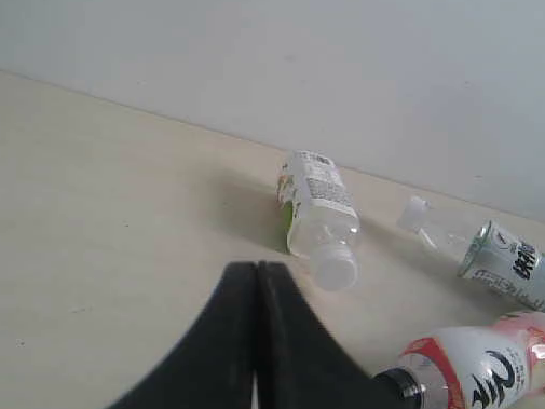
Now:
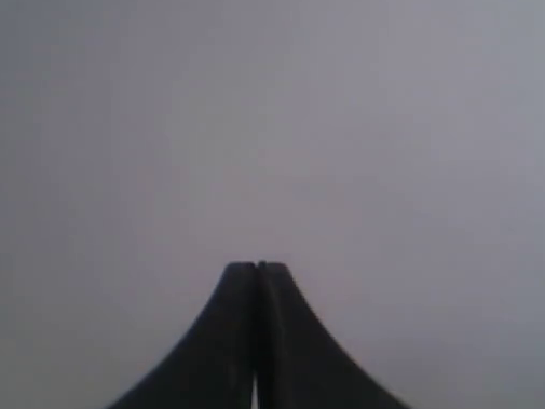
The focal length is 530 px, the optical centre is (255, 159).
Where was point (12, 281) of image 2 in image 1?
out of view
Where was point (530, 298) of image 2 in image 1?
out of view
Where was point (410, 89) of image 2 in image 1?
out of view
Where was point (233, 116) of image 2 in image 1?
out of view
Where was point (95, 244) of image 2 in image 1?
out of view
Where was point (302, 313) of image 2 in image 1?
on the gripper
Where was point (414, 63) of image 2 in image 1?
out of view
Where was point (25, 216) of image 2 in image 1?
out of view
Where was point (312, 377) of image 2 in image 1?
on the gripper
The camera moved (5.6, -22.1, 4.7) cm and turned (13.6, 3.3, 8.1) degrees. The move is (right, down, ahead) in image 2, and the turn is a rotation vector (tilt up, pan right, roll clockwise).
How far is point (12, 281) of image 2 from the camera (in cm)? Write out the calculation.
Same point in image 1: out of view, so can't triangulate
Estimated depth ≈ 54.4 cm
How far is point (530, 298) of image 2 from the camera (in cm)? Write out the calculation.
Same point in image 1: out of view, so can't triangulate
Estimated depth ≈ 61.2 cm
